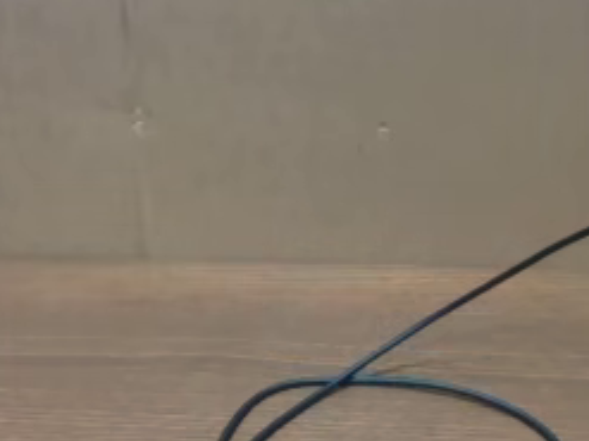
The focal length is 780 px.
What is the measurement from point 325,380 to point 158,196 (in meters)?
0.24

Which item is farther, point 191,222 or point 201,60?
point 191,222

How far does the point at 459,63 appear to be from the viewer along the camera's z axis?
581 millimetres

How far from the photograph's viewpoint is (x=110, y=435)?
16.84 inches

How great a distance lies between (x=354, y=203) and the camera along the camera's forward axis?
2.050ft

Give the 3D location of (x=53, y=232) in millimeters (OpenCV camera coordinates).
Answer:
(-202, 11, 662)

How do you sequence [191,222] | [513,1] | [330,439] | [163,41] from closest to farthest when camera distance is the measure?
[330,439], [513,1], [163,41], [191,222]

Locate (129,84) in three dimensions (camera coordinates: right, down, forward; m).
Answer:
(-0.127, -0.104, 0.615)

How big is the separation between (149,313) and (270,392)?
0.14 metres

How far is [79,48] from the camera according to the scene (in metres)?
0.61

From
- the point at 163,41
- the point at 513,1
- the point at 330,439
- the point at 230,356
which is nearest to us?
the point at 330,439

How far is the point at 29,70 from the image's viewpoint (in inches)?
24.39

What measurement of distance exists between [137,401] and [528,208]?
339 mm

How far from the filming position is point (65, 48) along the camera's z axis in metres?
0.61

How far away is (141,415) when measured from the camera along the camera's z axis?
442mm

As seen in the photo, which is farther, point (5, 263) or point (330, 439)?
point (5, 263)

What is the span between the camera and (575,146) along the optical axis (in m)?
0.59

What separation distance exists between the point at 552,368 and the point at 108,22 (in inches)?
16.00

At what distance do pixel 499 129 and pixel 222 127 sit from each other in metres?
0.21

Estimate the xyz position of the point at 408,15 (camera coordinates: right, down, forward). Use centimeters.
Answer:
(8.4, -14.9, 57.5)

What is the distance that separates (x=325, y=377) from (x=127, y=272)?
0.749ft

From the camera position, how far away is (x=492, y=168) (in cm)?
60.3

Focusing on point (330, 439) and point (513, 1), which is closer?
point (330, 439)
